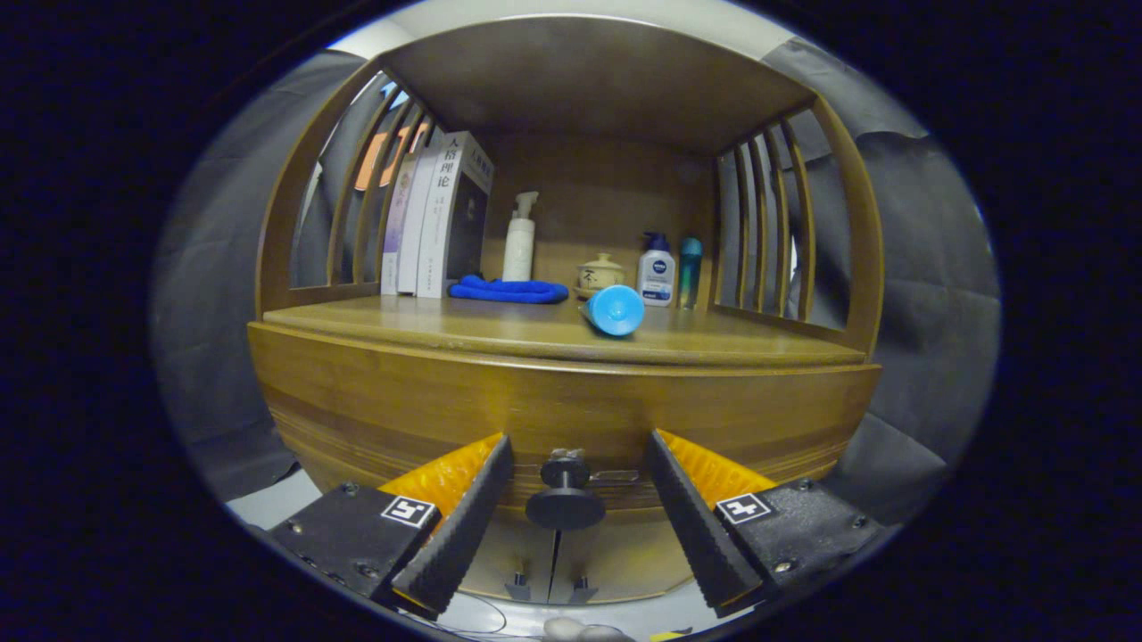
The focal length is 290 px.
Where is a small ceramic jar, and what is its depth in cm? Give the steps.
Pixel: (599, 274)
Edges: (575, 284), (620, 265)
Apparent span = √((620 − 575)² + (284 − 265)²) = 49 px
Real span ≈ 7.3 cm
Depth = focal length × real span / apparent span = 290 × 7.3 / 49 = 43.2 cm
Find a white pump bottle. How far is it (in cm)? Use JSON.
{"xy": [520, 241], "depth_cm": 41.7}
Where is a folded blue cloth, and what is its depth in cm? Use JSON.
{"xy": [508, 290], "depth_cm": 34.3}
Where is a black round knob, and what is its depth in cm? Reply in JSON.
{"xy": [565, 499], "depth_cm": 9.6}
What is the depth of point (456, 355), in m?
0.13
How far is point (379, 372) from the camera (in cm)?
12.7
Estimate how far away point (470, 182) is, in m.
0.34
